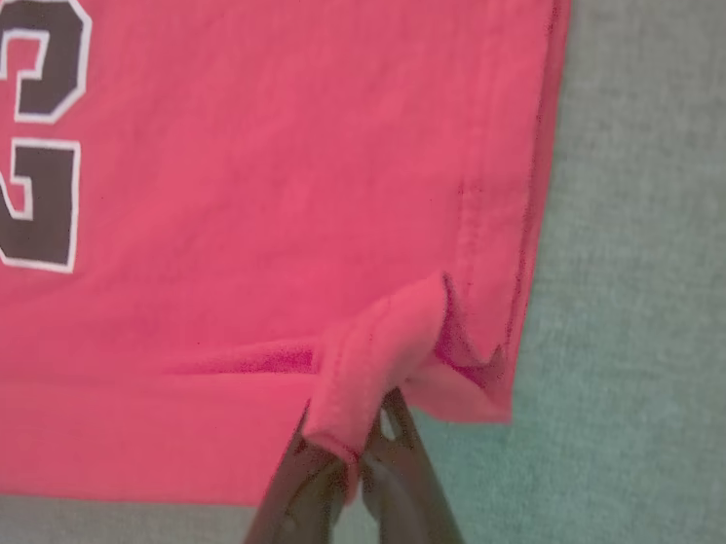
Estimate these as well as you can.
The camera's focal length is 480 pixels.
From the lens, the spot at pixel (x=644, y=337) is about 0.128 m away.
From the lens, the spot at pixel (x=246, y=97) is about 0.148 m away.
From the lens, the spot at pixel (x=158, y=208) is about 0.153 m away.
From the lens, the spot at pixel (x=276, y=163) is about 0.145 m away.
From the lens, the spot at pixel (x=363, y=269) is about 0.137 m away.
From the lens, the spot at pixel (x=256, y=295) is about 0.145 m away.
